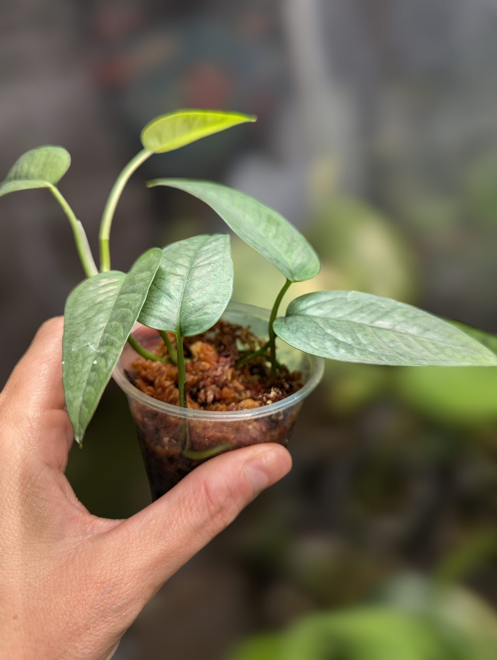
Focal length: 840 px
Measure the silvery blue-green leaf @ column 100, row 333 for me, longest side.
0.061 meters
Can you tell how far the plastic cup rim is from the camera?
0.285 meters
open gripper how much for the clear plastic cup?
0.072 meters
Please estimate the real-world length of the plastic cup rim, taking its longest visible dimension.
0.068 meters
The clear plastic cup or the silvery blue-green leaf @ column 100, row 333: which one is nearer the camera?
The silvery blue-green leaf
